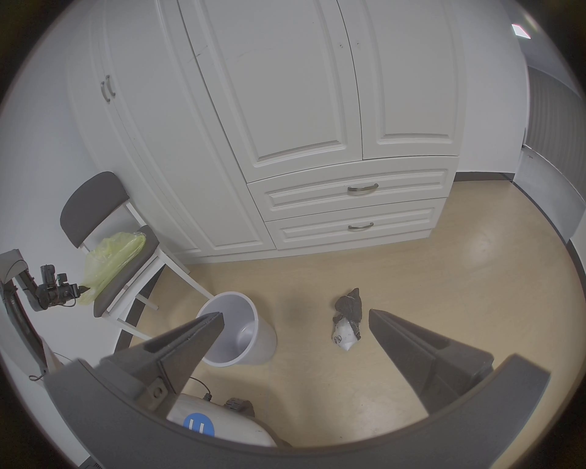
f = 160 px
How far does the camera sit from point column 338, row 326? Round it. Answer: around 49cm
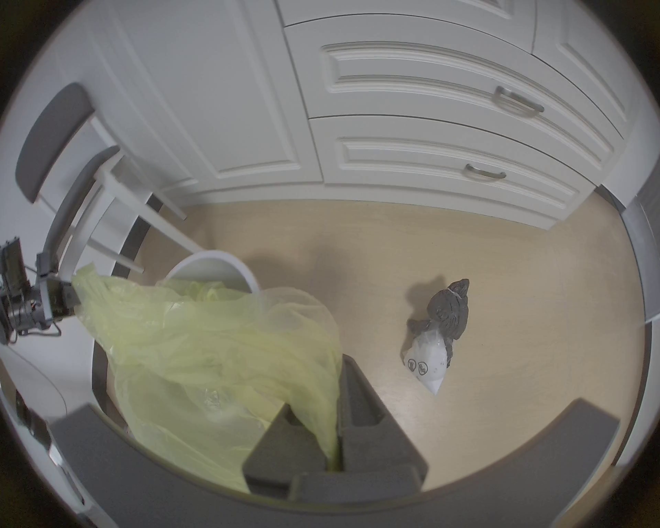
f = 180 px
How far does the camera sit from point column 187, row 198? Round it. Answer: around 61cm
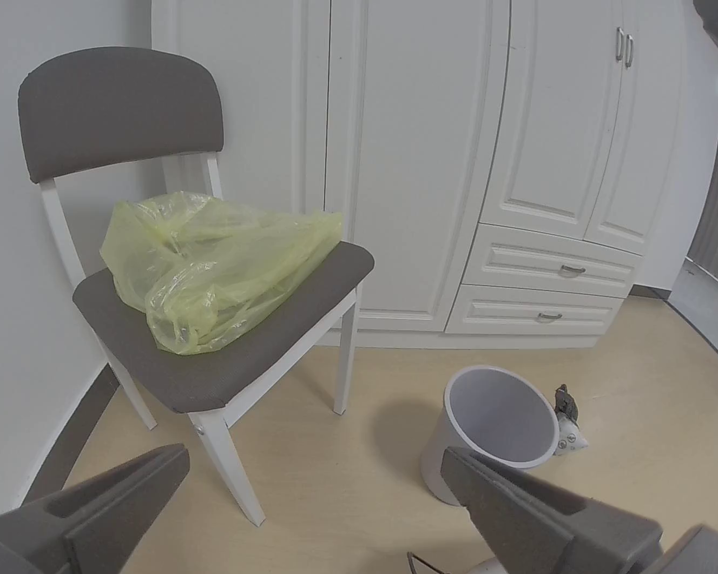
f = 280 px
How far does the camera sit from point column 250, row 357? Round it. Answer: around 23cm
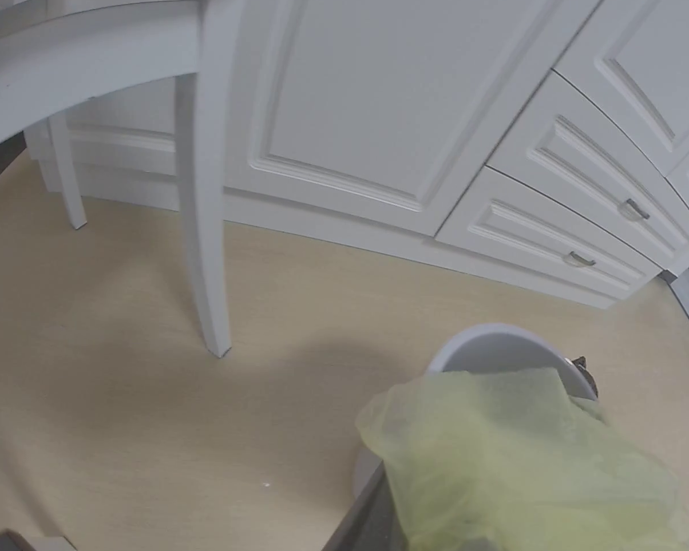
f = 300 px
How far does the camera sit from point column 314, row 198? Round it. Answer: around 51cm
